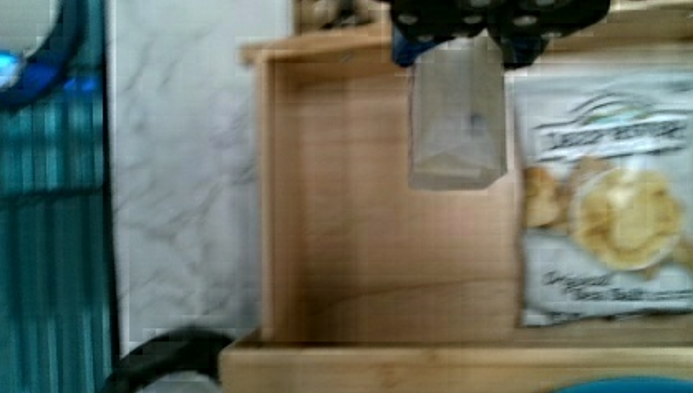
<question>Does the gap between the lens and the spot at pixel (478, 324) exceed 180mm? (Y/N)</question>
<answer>Y</answer>
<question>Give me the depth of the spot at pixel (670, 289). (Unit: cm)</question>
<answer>The depth is 34.4cm.</answer>
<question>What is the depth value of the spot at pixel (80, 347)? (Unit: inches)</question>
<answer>It's 20.7in away.</answer>
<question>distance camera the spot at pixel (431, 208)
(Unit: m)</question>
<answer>It's roughly 0.420m from the lens.</answer>
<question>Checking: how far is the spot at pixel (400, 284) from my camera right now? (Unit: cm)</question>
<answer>Estimated at 42.6cm.</answer>
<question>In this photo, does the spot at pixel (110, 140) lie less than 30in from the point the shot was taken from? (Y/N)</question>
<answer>Y</answer>
